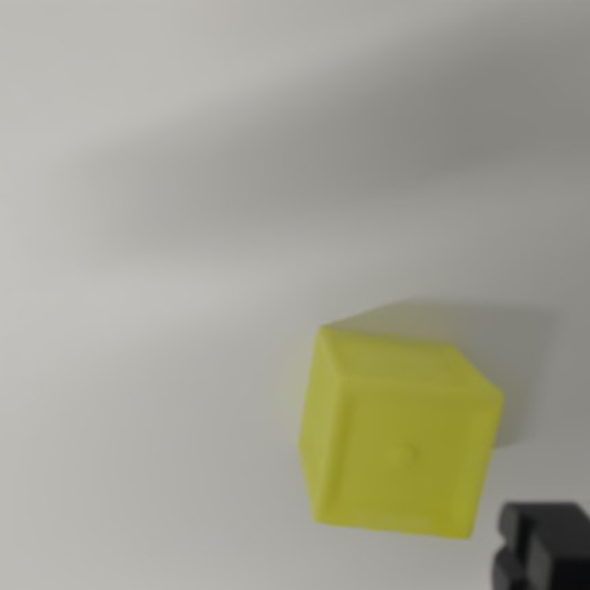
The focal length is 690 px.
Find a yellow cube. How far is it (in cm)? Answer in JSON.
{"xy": [403, 413], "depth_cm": 22.1}
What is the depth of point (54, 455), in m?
0.28
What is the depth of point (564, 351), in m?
0.27
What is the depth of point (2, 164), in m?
0.25
